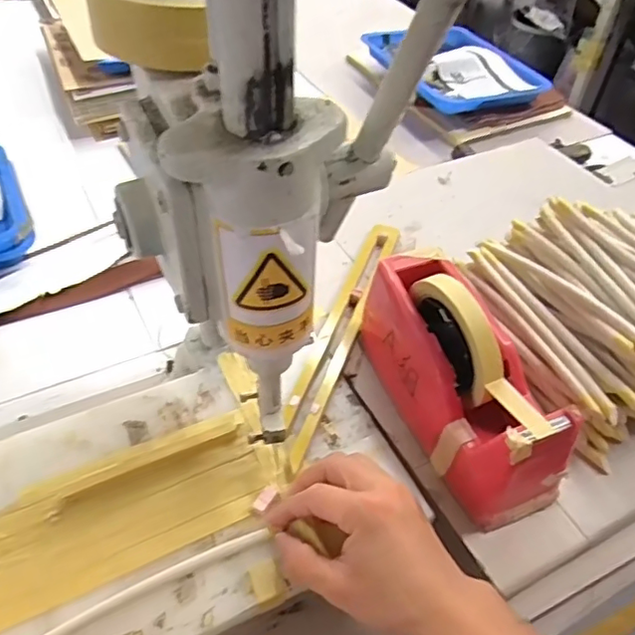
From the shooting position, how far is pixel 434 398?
0.426m

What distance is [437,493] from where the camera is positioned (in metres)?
0.430

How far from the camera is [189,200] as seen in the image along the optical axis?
27.0cm

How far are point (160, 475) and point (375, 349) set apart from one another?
0.660 feet

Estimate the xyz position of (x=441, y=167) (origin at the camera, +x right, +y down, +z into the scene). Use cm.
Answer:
(15.2, -18.3, 71.2)

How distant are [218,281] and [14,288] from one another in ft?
1.365

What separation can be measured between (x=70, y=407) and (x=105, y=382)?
0.042m

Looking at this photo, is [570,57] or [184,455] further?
[570,57]

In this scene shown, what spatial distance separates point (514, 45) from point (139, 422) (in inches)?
88.76

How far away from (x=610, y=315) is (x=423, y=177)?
325 millimetres

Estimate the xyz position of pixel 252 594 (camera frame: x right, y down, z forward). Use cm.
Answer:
(-4.3, 18.2, 38.1)

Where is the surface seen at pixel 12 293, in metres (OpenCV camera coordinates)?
(-0.324, -0.026, 0.617)

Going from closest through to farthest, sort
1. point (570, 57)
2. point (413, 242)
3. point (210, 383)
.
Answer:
point (210, 383) < point (413, 242) < point (570, 57)

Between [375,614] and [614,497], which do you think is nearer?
[375,614]

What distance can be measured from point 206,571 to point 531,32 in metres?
2.259

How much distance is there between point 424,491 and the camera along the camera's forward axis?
0.434 meters

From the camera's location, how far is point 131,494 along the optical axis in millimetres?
423

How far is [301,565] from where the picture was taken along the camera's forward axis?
37.4cm

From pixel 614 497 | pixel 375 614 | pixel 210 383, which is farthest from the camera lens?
pixel 210 383

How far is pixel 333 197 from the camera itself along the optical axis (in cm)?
34.6

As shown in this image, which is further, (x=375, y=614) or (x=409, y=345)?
(x=409, y=345)

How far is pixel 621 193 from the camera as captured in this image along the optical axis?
705 millimetres

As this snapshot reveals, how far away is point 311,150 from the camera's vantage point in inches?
10.02
